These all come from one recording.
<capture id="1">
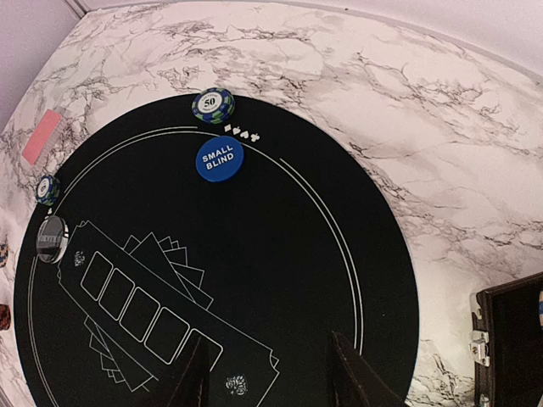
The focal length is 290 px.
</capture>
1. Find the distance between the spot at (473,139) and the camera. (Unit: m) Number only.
0.230
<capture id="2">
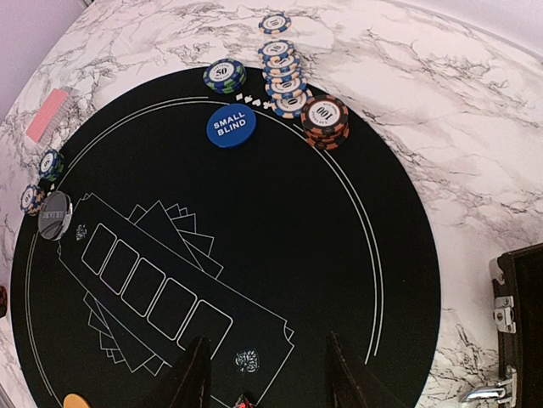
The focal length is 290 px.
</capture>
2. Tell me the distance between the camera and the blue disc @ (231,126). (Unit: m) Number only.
0.267
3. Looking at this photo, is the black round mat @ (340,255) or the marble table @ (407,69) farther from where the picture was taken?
marble table
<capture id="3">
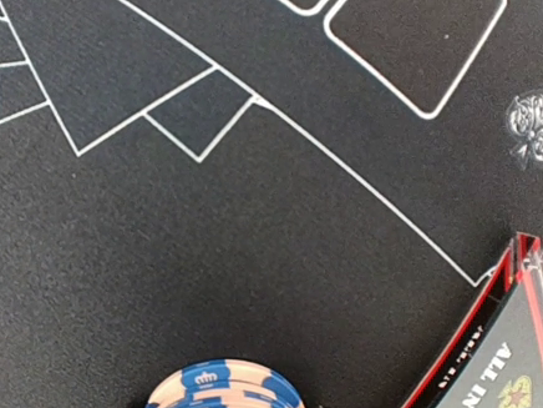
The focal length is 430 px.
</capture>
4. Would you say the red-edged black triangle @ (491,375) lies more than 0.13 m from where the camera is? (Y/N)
N
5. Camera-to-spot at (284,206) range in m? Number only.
0.090
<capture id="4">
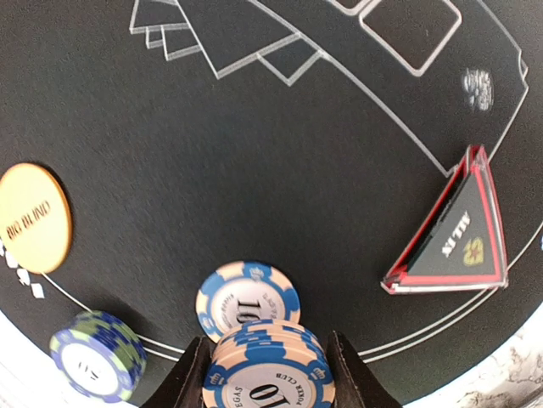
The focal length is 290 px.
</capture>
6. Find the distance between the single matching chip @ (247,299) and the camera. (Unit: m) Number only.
0.106
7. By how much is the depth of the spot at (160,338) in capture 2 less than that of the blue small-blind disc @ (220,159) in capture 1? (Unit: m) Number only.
0.054
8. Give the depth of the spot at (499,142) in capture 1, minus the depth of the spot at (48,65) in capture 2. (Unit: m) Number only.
-0.227
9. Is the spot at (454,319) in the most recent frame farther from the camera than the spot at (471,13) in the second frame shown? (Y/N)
N
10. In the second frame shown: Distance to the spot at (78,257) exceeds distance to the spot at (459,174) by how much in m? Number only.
0.056
